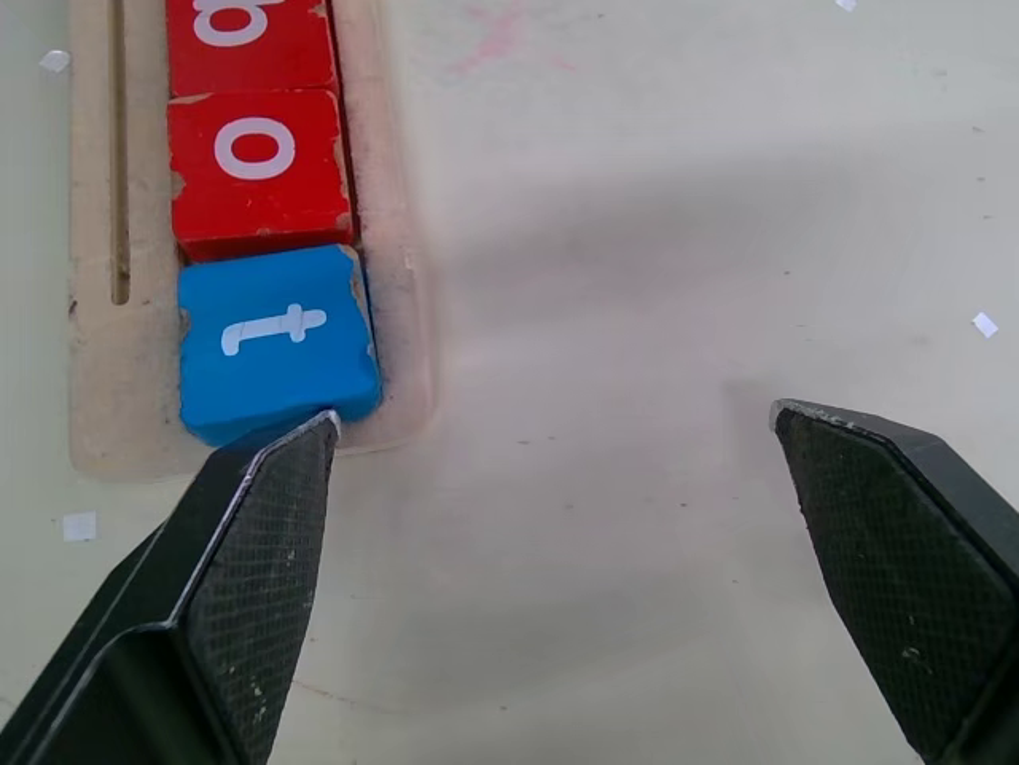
In the camera's frame, moving the red letter block near (257, 158) to where the blue block near (277, 349) is takes 0.8 centimeters right, 3.7 centimeters down and 1.2 centimeters back.
In image terms, the vertical direction the wooden tray near (129, 437) must move to reach the red letter block near (257, 158) is up.
